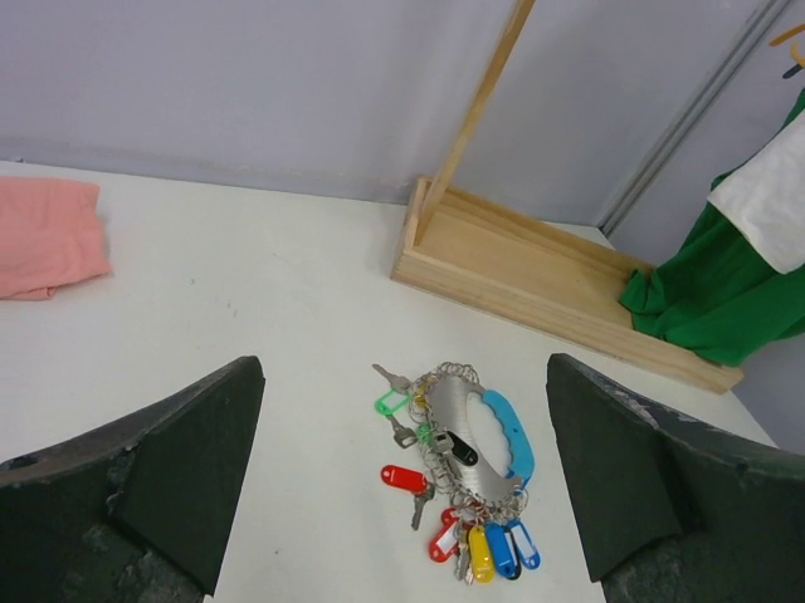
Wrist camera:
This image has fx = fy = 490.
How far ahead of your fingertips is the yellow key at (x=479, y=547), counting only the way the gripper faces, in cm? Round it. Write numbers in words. Three centimetres.
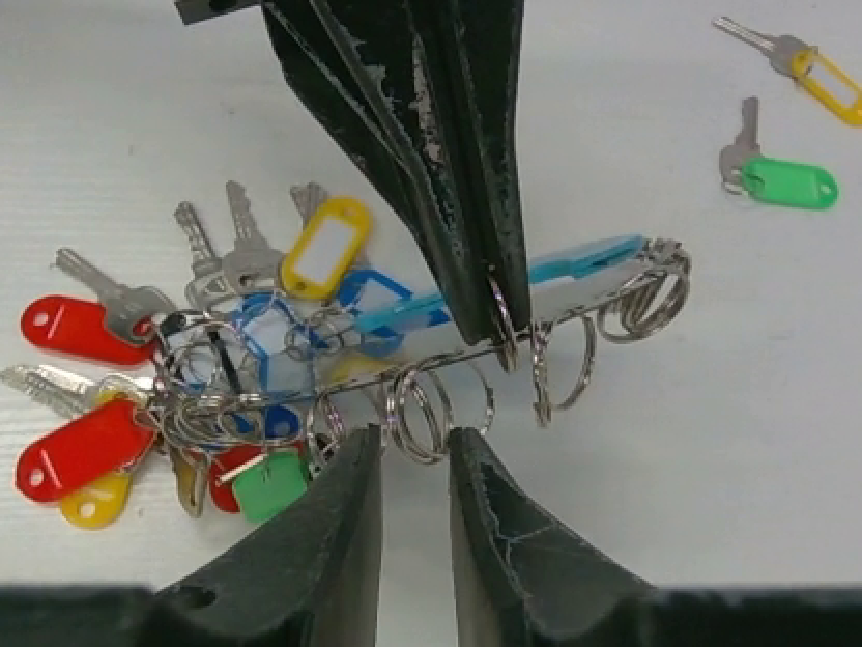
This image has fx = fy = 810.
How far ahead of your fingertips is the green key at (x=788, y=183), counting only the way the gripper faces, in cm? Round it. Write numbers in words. Twenty-one centimetres.
